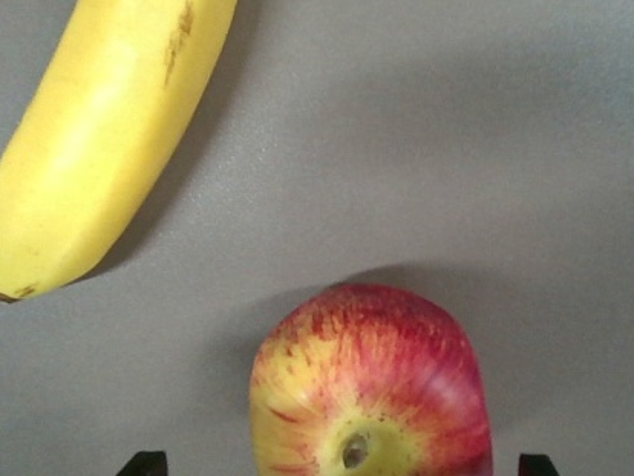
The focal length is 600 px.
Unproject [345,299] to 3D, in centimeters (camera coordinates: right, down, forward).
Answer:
(0.8, 1.7, 16.5)

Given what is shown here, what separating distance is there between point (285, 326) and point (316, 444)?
0.04m

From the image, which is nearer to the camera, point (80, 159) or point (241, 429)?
point (80, 159)

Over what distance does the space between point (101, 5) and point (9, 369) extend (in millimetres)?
134

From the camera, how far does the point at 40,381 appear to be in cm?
22.0

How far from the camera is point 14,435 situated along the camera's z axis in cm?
22.4

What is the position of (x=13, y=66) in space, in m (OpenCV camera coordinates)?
(-0.097, -0.055, 0.203)

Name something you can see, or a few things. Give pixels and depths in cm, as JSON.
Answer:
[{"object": "apple", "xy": [371, 418], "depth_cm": 14.5}]

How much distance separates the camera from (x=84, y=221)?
0.17 meters

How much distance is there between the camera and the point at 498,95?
0.19 m

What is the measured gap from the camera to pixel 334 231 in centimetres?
20.1

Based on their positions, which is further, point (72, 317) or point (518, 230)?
point (72, 317)

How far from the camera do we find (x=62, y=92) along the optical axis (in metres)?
0.17

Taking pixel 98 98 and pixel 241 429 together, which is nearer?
pixel 98 98

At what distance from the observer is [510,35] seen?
0.607 ft

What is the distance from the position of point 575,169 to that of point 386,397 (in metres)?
0.10

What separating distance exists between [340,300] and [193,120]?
0.08 m

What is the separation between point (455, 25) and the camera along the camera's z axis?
7.33 inches
